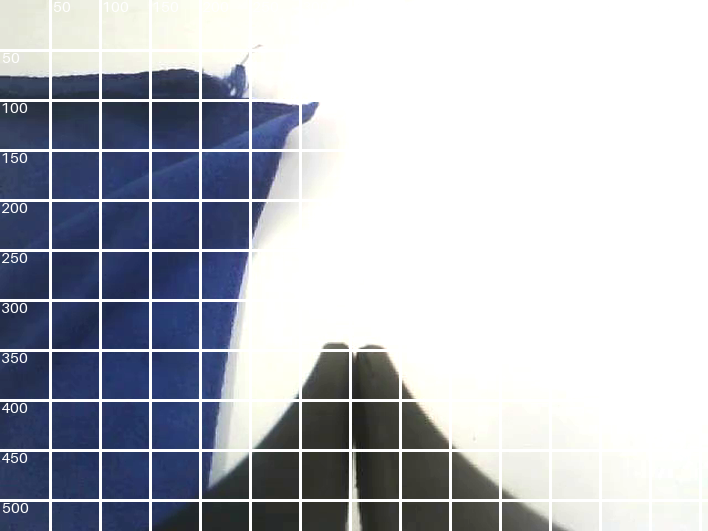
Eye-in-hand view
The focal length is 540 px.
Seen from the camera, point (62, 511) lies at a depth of 18.1 cm.
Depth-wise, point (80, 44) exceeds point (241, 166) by 5.1 cm.
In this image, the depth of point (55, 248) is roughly 21.5 cm.
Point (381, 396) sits 9.2 cm from the camera.
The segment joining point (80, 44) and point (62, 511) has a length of 21.7 cm.
